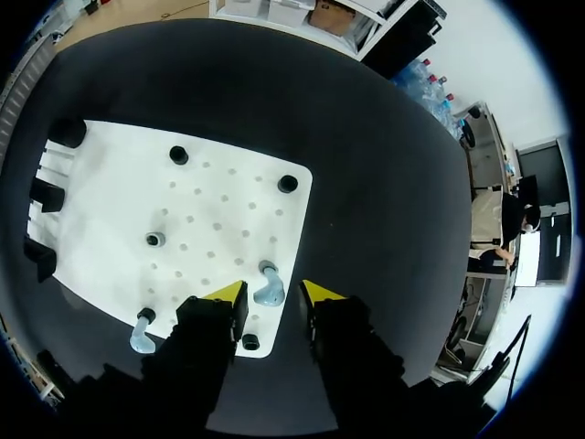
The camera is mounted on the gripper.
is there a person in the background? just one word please yes
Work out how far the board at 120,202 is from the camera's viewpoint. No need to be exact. 4 in
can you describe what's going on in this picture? a black gripper with yellow tips is reaching over a white board dotted with small grey marks, which sits on a dark table. there are a few black pegs and a couple of small pale blue pieces on and near the board. shelves, some plastic bottles and a person are visible in the background.
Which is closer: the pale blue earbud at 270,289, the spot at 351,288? The pale blue earbud at 270,289
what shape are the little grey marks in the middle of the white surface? small round dots
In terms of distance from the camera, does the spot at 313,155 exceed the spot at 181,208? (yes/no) Yes
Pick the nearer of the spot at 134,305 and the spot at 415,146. The spot at 134,305
